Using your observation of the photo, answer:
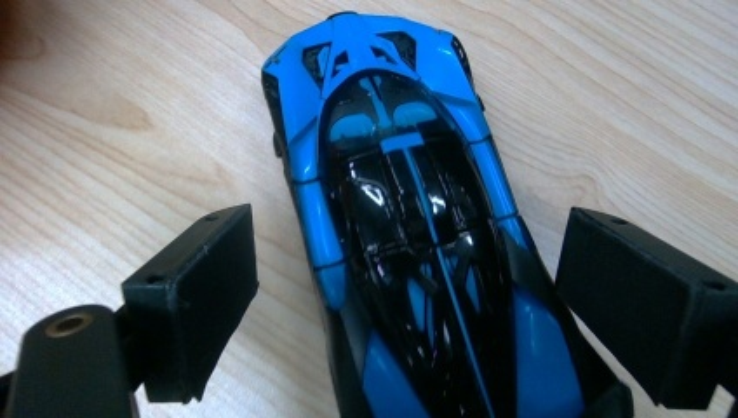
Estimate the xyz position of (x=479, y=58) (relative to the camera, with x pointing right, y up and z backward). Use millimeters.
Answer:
(45, 60, -151)

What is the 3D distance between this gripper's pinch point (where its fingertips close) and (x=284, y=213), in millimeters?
41

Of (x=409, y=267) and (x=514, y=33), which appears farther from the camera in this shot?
(x=514, y=33)

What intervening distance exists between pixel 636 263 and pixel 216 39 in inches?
5.98

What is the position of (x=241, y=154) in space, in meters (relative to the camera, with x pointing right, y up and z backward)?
(-0.045, 0.019, -0.133)

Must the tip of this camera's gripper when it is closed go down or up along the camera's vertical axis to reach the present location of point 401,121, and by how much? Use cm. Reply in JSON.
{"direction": "up", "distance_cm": 3.2}

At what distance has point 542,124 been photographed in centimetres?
14.5

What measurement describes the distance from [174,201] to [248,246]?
0.054m

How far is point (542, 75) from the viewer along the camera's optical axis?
5.94 inches

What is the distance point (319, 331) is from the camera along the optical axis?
0.118 m

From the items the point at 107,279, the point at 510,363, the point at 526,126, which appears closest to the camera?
the point at 510,363

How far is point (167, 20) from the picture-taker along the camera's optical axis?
0.146 m

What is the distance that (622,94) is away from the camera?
0.496 ft

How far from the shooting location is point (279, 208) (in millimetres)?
128

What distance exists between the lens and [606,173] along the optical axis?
14.1 centimetres

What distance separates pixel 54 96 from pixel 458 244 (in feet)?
0.487

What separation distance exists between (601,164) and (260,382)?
141mm

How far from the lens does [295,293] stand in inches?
4.77

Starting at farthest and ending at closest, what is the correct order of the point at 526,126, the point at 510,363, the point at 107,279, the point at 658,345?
the point at 526,126 → the point at 107,279 → the point at 510,363 → the point at 658,345

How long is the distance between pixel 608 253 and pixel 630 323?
0.014m

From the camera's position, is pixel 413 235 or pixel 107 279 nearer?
pixel 413 235

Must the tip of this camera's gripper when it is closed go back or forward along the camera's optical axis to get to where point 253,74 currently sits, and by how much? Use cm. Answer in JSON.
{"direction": "forward", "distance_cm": 3.0}

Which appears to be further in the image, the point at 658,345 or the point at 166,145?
the point at 166,145

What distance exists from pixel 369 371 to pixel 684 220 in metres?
0.130

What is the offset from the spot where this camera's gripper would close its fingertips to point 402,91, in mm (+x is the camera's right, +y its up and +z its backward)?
(2, 42, -2)

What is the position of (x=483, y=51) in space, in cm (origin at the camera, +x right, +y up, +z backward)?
(4.6, 6.3, -15.2)

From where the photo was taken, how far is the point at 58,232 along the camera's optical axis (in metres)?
0.121
